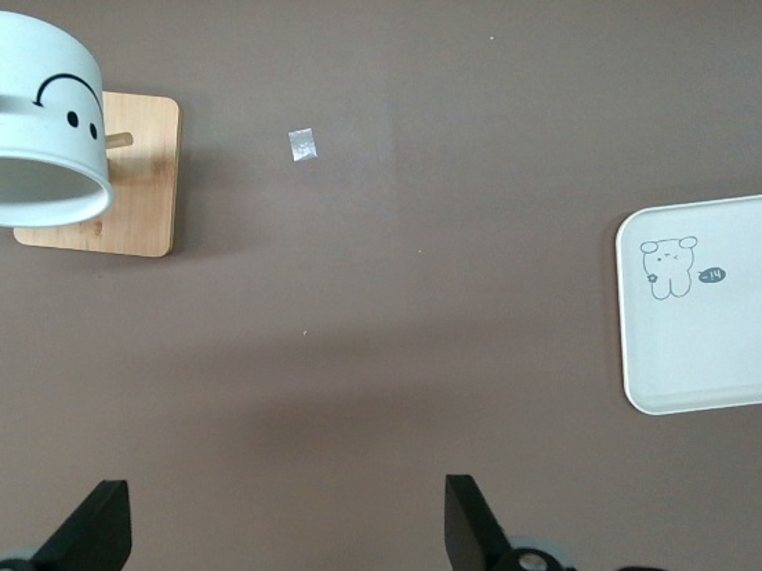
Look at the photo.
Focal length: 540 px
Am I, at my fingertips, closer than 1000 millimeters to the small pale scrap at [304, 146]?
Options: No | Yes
Yes

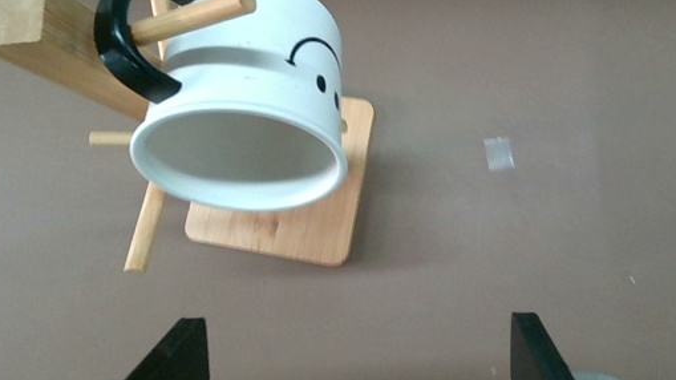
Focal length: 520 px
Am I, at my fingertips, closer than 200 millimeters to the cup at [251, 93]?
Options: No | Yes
Yes

